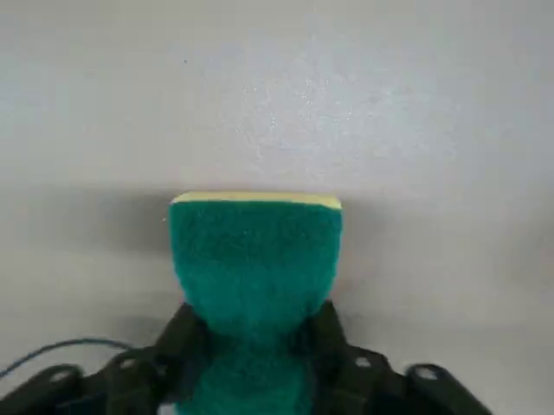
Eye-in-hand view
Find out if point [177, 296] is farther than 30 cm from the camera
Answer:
nope
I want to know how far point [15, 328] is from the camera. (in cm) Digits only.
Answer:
16.3
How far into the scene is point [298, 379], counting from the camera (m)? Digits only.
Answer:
0.136
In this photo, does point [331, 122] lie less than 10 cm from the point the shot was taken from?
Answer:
nope
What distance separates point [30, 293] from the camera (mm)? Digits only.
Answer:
160
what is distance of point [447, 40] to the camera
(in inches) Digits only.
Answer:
5.7
